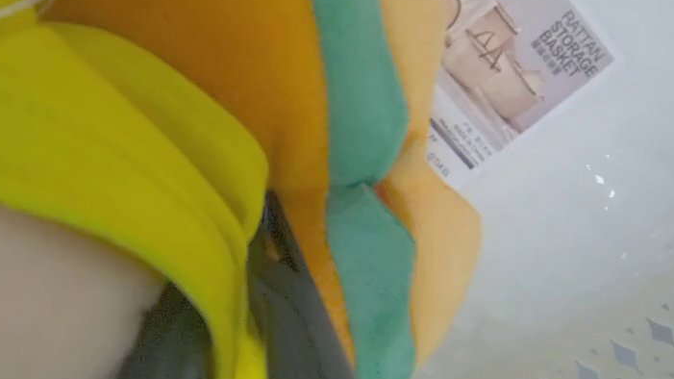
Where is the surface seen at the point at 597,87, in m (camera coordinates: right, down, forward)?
(0.078, -0.032, 0.157)

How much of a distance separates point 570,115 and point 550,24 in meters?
0.030

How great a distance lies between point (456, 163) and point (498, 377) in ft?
0.254

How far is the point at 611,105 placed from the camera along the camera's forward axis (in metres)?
0.160

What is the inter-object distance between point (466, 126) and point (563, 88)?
3.0 centimetres

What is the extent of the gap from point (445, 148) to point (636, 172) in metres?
0.062

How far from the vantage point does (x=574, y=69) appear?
0.508ft

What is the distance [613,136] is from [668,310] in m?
0.056

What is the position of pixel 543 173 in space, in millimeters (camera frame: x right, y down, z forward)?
(66, -5, 167)

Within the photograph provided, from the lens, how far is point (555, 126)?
0.162 m

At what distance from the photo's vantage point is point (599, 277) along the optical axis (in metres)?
0.177

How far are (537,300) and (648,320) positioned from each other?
0.032 m

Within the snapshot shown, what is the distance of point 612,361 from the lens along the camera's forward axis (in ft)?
0.528

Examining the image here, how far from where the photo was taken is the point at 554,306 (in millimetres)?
180

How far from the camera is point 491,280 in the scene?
0.182m

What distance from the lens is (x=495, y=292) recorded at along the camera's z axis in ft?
0.601

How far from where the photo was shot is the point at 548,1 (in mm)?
147

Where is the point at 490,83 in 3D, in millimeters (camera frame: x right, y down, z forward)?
(47, -33, 156)
